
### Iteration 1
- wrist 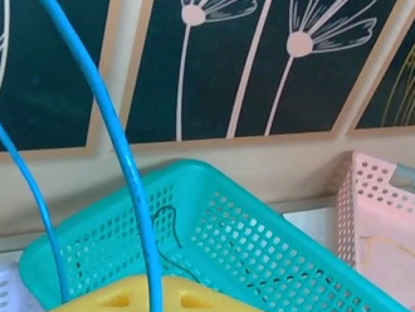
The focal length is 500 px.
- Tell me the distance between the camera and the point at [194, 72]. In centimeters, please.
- Approx. 54.2 cm
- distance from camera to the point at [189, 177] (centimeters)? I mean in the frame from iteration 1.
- Approx. 58.2 cm

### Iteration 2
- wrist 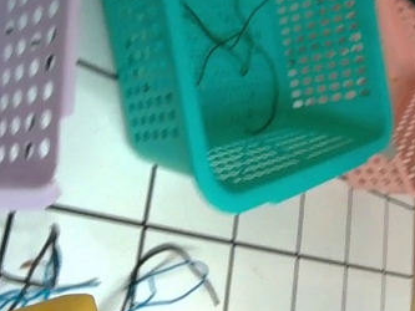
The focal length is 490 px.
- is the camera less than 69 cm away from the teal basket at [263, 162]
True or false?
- True
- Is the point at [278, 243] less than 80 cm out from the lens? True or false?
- True

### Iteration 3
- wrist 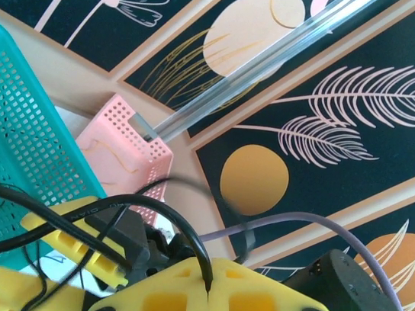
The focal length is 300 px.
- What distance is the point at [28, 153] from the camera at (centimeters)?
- Approx. 47.3 cm

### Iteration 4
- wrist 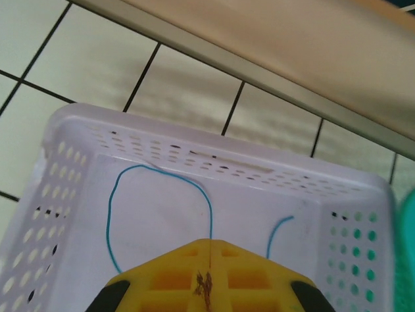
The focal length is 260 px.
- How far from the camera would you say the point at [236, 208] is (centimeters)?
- Approx. 25.4 cm
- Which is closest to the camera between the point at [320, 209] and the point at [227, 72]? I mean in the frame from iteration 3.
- The point at [320, 209]
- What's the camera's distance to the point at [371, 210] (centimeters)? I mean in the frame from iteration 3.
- Approx. 60.6 cm
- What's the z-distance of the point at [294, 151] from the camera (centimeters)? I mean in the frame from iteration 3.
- Approx. 71.5 cm
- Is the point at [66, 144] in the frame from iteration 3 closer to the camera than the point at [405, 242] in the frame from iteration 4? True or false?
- False
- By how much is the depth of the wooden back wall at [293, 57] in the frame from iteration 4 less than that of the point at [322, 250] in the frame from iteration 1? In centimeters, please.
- 25.3 cm
